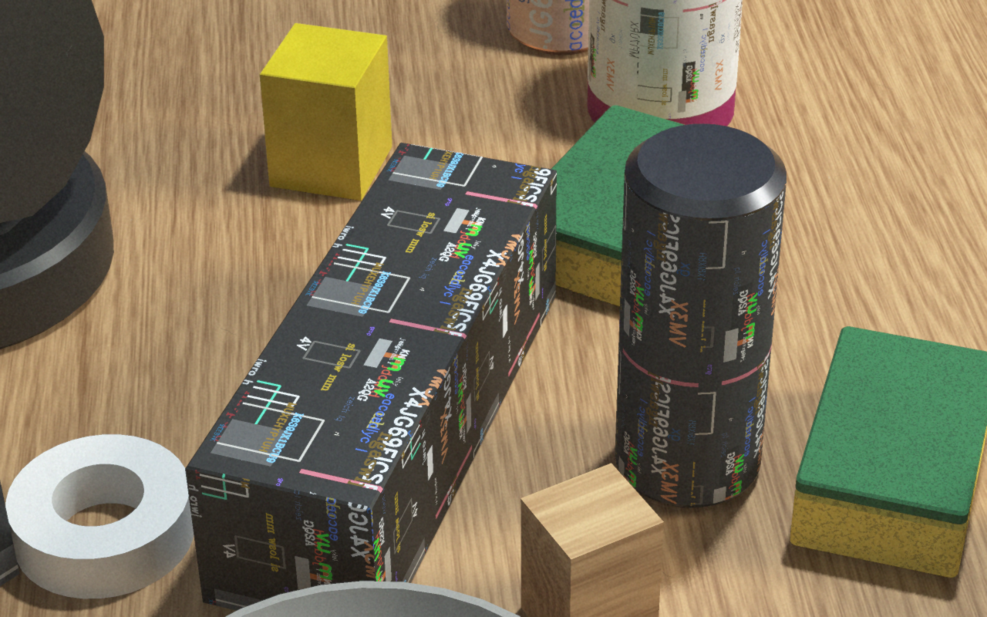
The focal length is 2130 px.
Q1. Determine the distance from the block @ (327,111) to the spot at (375,520). Measure in cm.
A1. 26.1

Q2. Depth of the box @ (377,382) from the viewer in cm?
A2. 72.0

Q3. Find the depth of the can @ (697,311). Measure in cm.
A3. 70.2

Q4. The block @ (327,111) — depth in cm?
A4. 89.0

Q5. Which of the two, the spot at (375,520) or the spot at (186,365), is further from the camera?
A5. spot at (186,365)

Q6. Let me know the depth of the spot at (373,167). Measure in cm.
A6. 92.3

Q7. How far from the camera would you say the spot at (94,129) is in cm?
A7. 96.0

